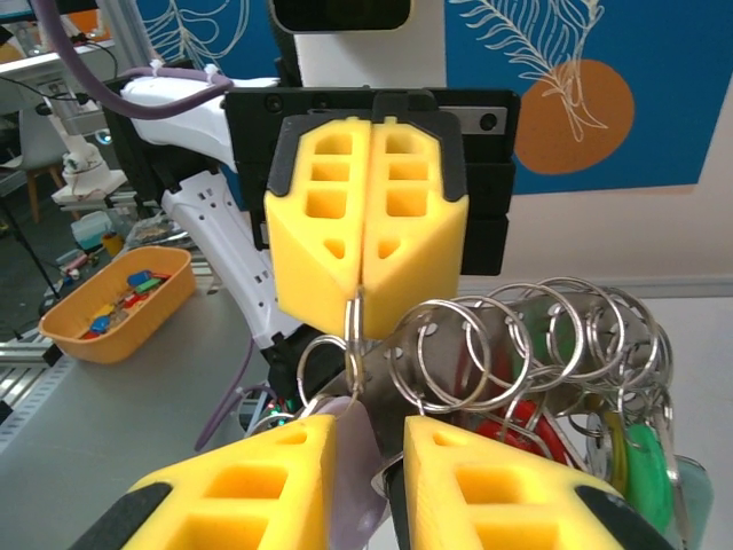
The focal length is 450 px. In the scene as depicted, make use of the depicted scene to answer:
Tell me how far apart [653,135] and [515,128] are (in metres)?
0.596

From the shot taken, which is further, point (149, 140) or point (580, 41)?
point (580, 41)

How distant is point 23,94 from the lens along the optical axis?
74.4 cm

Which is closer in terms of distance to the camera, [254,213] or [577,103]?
[254,213]

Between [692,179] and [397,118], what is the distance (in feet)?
2.319

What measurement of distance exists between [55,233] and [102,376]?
2.948m

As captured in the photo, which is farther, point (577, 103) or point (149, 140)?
point (577, 103)

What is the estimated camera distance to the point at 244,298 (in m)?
0.472

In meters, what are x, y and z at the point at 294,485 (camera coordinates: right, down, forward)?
(-0.010, 0.030, 0.064)

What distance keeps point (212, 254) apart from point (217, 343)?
0.934 feet

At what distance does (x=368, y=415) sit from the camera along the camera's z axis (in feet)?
0.332

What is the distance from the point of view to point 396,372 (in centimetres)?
10.1

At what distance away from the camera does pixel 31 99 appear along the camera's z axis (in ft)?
2.475

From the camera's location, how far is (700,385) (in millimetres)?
530

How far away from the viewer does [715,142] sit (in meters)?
0.614

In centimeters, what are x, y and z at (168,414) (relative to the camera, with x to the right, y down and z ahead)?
(-26.5, 18.9, 60.8)

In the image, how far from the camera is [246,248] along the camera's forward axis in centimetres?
47.0
